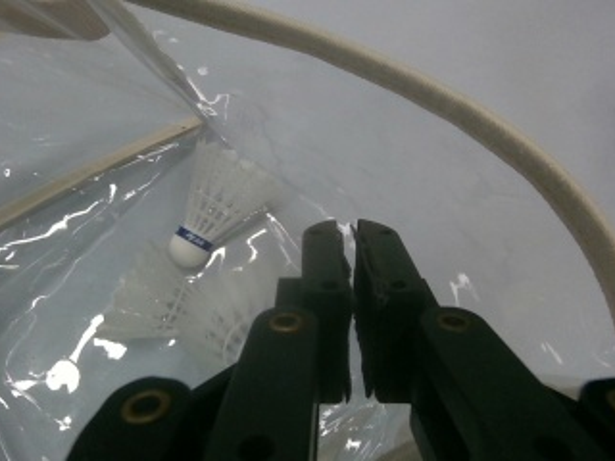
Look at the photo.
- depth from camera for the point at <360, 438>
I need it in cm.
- 27.8 cm
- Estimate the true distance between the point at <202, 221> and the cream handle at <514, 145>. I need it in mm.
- 195 mm
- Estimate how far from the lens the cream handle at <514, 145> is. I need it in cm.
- 10.8 cm
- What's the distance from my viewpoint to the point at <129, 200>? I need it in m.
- 0.288 m
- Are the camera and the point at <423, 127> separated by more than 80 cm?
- no
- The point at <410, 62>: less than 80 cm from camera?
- yes
